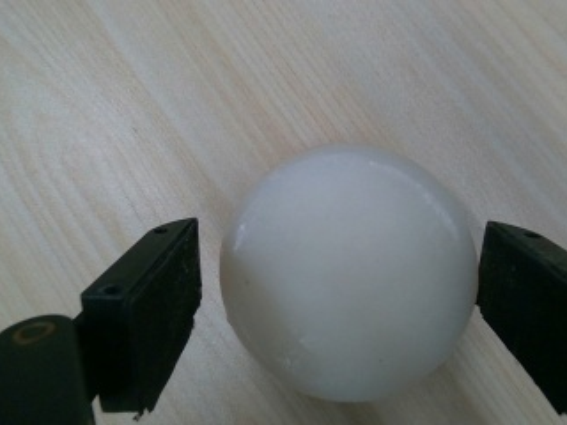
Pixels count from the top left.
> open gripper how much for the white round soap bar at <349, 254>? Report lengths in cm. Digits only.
6.2
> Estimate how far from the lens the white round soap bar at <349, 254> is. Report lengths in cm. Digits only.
9.1
